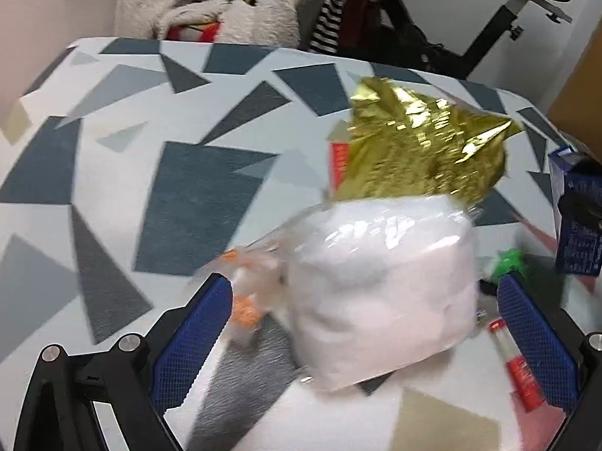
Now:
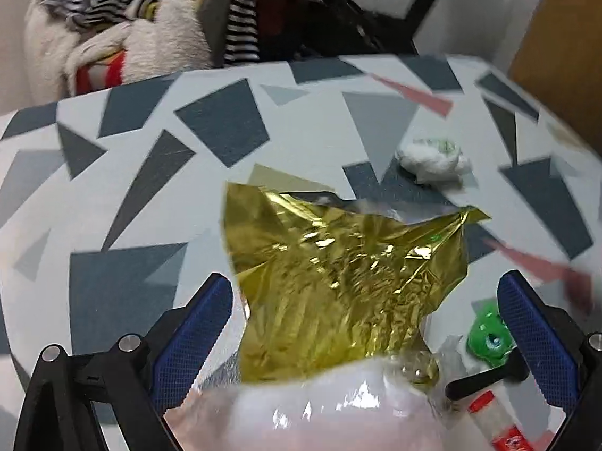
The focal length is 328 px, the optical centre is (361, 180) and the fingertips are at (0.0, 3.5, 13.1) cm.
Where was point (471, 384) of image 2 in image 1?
[494, 300]
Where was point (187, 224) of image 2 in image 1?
[278, 144]
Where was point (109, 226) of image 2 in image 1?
[208, 131]
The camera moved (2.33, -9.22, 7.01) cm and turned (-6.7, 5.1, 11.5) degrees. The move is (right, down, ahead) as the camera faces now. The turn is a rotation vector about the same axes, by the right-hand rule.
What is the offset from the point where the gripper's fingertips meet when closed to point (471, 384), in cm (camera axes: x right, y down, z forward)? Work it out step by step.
In image 1: (494, 300)
Lens distortion: too large to triangulate
Estimated depth ≈ 16.8 cm
Right of the camera ≈ 6.9 cm
Down from the camera ≈ 12.9 cm
Offset = (right, down, depth) - fingertips = (6.9, 12.9, 16.8) - (0.0, 3.5, 13.1) = (6.9, 9.4, 3.7) cm
Between the fingers? no
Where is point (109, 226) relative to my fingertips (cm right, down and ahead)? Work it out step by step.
In image 1: (208, 131)
Lens distortion: too large to triangulate
Estimated depth ≈ 22.4 cm
Right of the camera ≈ -22.2 cm
Down from the camera ≈ 4.1 cm
Offset = (right, down, depth) - fingertips = (-22.2, 4.1, 22.4) - (0.0, 3.5, 13.1) = (-22.2, 0.6, 9.3) cm
Between the fingers? no
